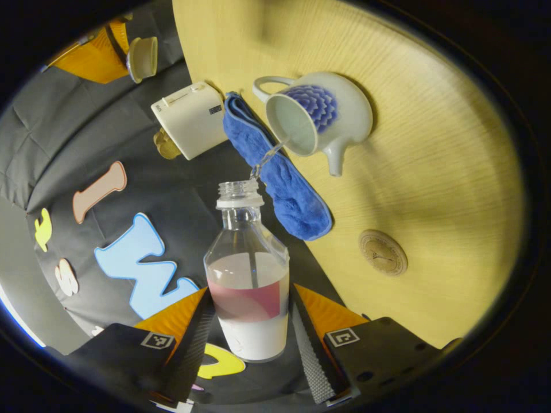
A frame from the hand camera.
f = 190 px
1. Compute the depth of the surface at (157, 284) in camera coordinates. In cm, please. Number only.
41.9
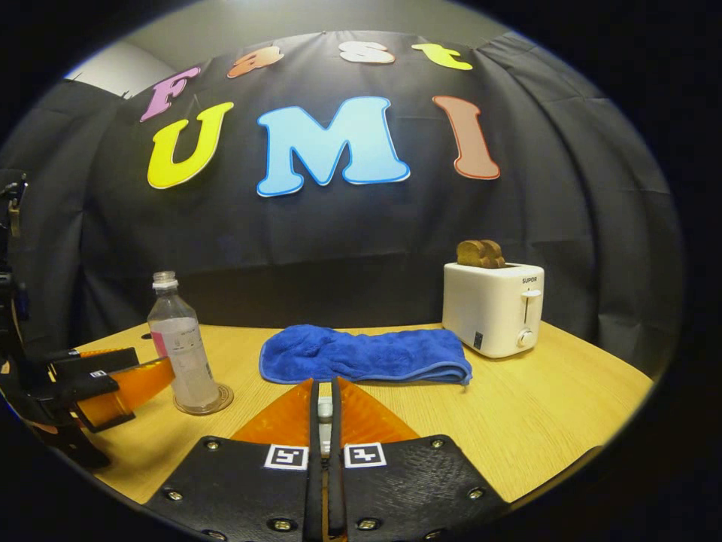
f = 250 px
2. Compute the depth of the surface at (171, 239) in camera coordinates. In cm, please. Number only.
43.6
